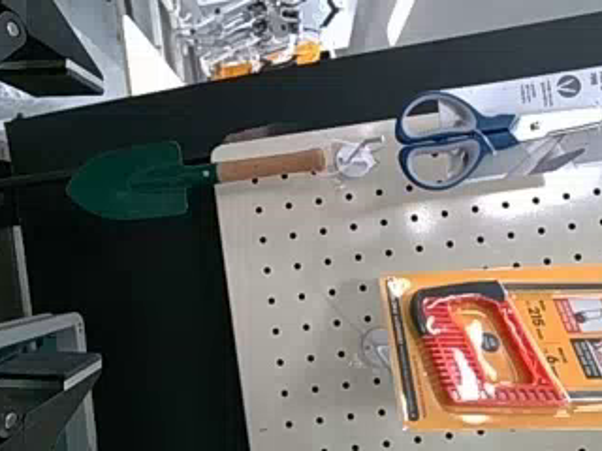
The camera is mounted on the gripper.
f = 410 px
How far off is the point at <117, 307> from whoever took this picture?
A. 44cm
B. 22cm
A
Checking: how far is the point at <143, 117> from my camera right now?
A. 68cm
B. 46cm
B
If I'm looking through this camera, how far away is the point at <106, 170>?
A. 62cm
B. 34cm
B
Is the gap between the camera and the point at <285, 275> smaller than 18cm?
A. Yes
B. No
B
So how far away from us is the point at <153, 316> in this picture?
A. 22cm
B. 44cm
B
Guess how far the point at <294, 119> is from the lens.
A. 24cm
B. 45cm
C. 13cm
B
